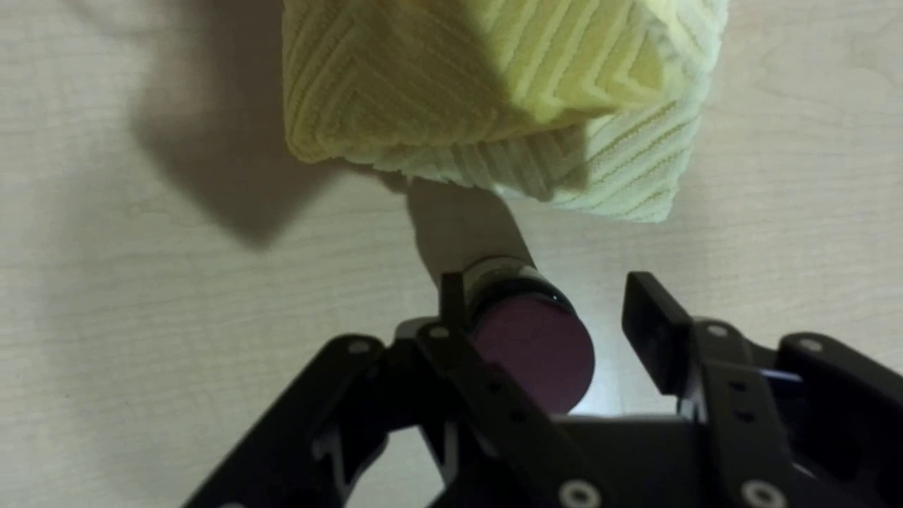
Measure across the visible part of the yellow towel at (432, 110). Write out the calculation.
Physical size ≈ 17.2 cm
Edges: (285, 110), (698, 110)
Size in the image = 698 − 285 = 413 px
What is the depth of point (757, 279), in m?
0.259
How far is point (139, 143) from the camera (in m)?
0.239
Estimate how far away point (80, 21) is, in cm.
23.1
